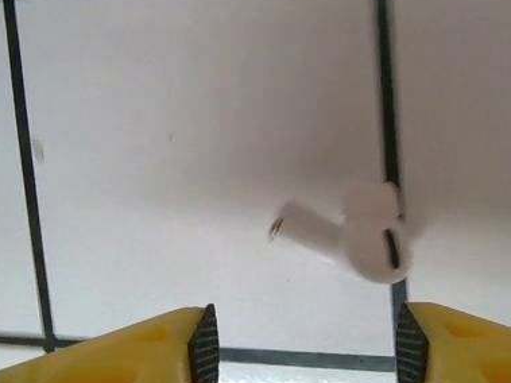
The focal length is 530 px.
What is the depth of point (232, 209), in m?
0.133
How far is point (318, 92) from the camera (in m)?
0.125
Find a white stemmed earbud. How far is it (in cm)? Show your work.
Pixel: (360, 232)
Endpoints: (334, 260), (367, 182)
Apparent span = √((367 − 334)² + (260 − 182)²) = 85 px
Physical span ≈ 2.1 cm
Distance = focal length × physical span ÷ apparent span = 530 × 2.1 ÷ 85 = 13.1 cm
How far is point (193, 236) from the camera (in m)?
0.137
